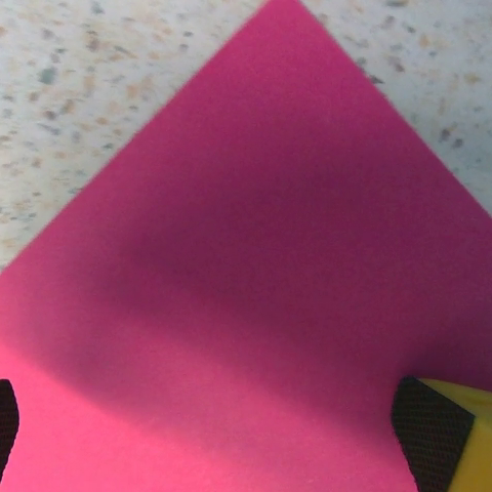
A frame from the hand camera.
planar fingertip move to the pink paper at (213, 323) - 0.1 in right; 0.4 in up.
